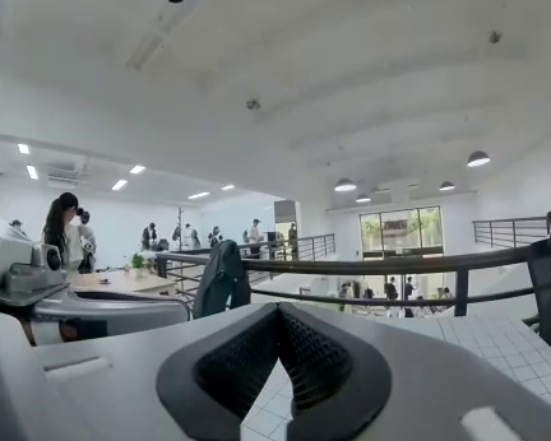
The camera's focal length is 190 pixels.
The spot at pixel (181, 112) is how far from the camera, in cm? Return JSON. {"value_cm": 232.6}
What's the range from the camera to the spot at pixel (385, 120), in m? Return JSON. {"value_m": 3.179}
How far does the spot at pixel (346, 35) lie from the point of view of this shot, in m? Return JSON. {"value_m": 1.642}
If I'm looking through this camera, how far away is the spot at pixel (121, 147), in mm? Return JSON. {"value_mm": 1829}
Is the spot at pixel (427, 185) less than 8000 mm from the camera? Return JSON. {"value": true}
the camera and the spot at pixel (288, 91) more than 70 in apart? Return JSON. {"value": true}
